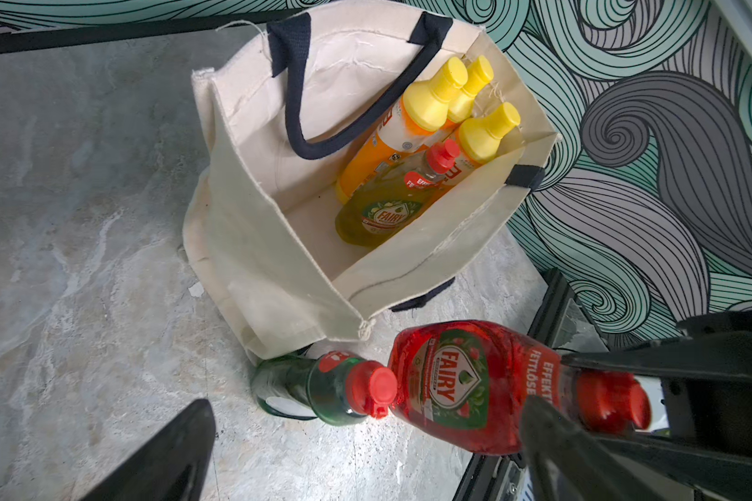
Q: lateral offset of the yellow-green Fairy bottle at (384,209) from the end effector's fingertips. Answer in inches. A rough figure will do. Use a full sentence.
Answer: The lateral move that lines the hand up with the yellow-green Fairy bottle at (384,209) is 1 inch right.
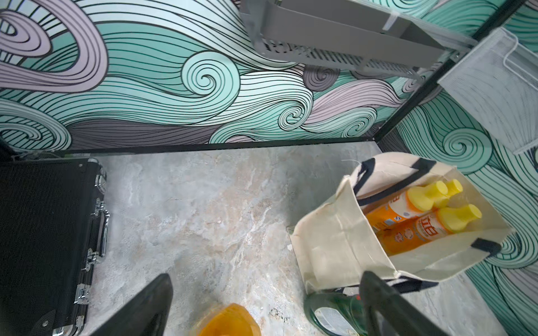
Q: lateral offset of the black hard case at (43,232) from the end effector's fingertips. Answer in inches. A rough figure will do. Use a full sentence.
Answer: The lateral move that lines the hand up with the black hard case at (43,232) is 15 inches left.
